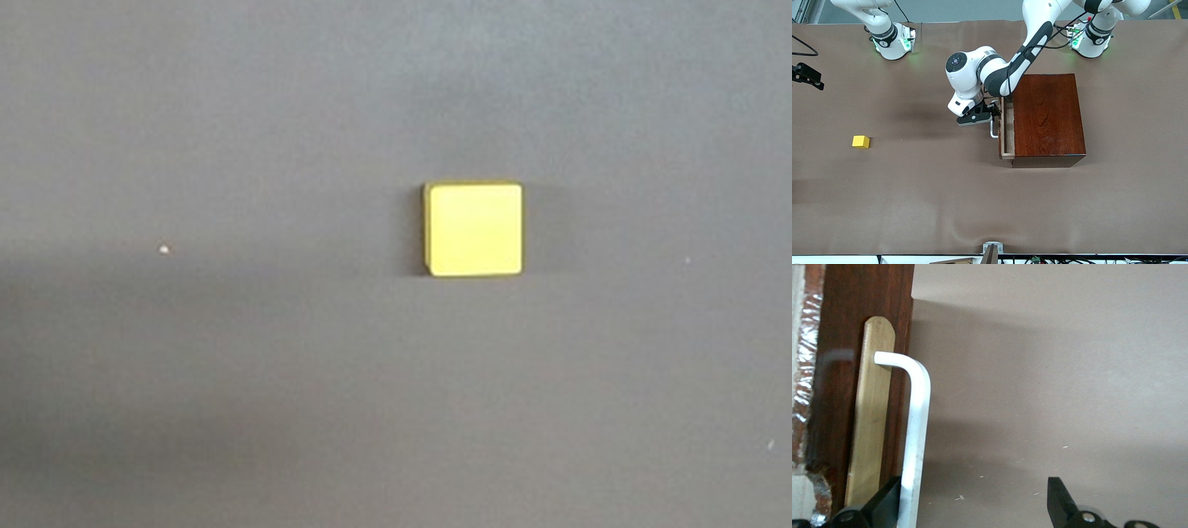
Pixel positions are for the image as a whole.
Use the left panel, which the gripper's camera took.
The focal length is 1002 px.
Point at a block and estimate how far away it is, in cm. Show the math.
Location: (476, 228)
Opposite edges: (421, 229), (525, 229)
Size in the image = 525 - 421 = 104 px
Real size ~ 5.6 cm
Distance = focal length * real size / size in the image = 1002 * 5.6 / 104 = 54.0 cm
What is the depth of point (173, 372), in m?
0.611
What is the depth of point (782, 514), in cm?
62.4
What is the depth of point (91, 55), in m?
0.576
